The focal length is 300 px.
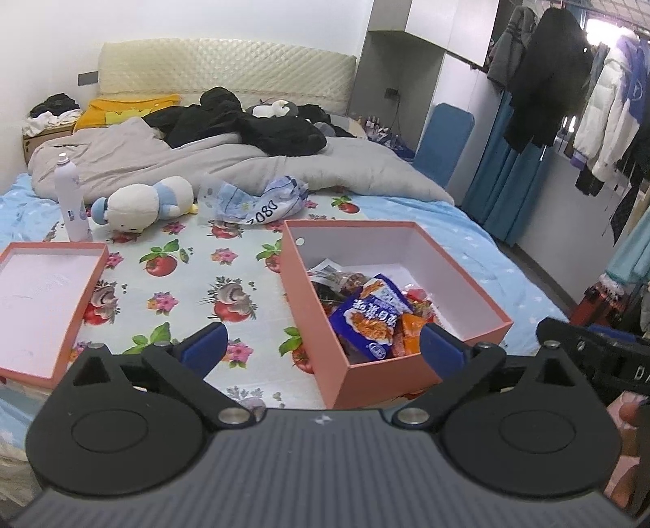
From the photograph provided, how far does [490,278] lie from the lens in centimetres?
75.5

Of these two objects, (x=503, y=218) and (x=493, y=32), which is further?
(x=503, y=218)

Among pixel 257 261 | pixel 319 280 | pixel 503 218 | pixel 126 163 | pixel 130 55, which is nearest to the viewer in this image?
pixel 319 280

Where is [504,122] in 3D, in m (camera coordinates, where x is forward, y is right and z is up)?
(1.977, 1.465, 1.086)

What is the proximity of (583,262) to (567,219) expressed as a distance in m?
0.345

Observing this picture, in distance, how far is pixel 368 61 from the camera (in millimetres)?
1914

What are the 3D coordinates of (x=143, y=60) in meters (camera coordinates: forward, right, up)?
(1.399, -1.167, 1.265)

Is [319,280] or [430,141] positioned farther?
[430,141]

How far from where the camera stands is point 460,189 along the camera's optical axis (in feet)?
7.934

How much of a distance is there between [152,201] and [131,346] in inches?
13.78

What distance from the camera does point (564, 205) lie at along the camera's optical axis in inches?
68.59

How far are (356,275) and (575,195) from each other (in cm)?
213.3

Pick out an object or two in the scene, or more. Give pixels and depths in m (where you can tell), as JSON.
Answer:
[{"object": "pink box", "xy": [366, 378], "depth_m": 0.337}, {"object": "bed", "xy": [252, 284], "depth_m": 0.579}, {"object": "snack packets", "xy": [368, 321], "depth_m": 0.473}, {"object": "lid", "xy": [45, 293]}]

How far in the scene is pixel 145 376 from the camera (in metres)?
0.078

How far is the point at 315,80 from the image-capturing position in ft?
6.196

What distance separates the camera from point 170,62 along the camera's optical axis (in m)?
1.483

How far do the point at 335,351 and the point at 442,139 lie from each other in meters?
1.856

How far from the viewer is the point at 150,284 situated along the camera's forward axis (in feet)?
1.680
